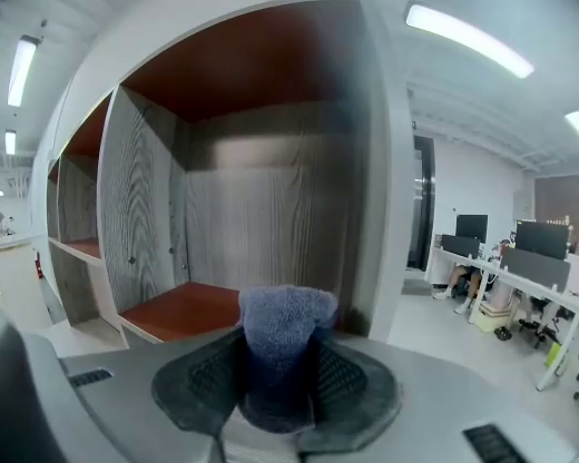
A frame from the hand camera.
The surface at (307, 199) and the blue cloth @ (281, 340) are 171 mm apart.
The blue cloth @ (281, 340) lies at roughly 70 mm from the camera.
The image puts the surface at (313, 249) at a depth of 214 mm.
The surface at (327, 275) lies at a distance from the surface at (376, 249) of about 131 mm.
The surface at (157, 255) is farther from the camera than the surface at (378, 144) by 106 mm.
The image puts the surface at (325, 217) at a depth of 209 mm.
